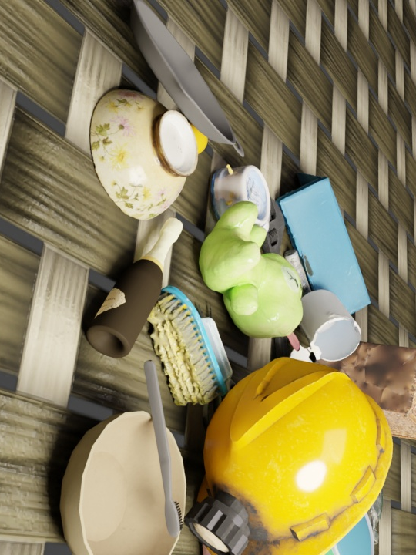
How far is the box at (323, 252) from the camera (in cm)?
115.2
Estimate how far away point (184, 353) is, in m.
0.76
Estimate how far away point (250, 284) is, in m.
0.84
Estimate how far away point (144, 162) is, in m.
0.74
